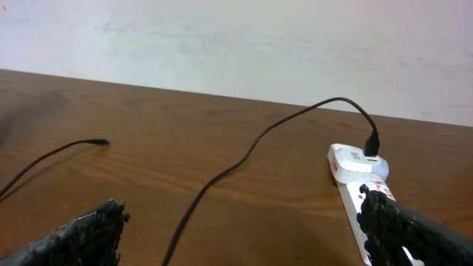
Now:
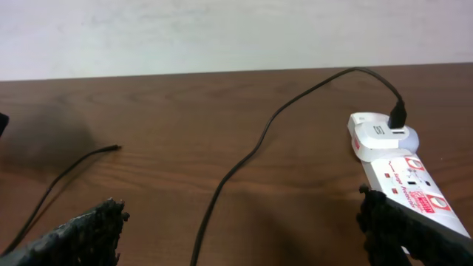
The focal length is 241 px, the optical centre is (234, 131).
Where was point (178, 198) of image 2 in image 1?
[161, 195]
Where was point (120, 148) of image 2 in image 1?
[108, 143]
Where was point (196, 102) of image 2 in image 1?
[190, 116]
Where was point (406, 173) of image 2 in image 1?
hidden
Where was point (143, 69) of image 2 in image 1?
[143, 81]
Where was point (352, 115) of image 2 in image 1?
[332, 145]
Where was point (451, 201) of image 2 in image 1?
hidden
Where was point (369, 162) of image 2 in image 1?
[345, 184]
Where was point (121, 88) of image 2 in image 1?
[118, 93]
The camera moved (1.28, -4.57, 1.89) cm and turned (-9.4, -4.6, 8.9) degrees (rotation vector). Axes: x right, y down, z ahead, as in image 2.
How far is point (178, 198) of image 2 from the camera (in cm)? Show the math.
Same point in image 1: (161, 195)
Lens distortion: small
With the camera's turn undone = (161, 195) rotated by (9.4, 4.6, -8.9) degrees = (191, 162)
Disparity in y = 162 - 198 = -36 px
Pixels from centre = 162 - 131 = 31 px
Depth = (focal length * move down - pixels from centre * move ahead) / disparity = (241 * (-4.57) - 31 * 1.89) / (-36) = (-1101.37 - 58.59) / (-36) = -1159.96 / (-36) = 32.2 cm
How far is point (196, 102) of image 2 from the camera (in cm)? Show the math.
Same point in image 1: (190, 116)
Lens distortion: small
With the camera's turn undone = (190, 116) rotated by (9.4, 4.6, -8.9) degrees = (204, 82)
Disparity in y = 82 - 102 = -20 px
Pixels from centre = 82 - 131 = -49 px
Depth = (focal length * move down - pixels from centre * move ahead) / disparity = (241 * (-4.57) - (-49) * 1.89) / (-20) = (-1101.37 - (-92.61)) / (-20) = -1008.76 / (-20) = 50.4 cm
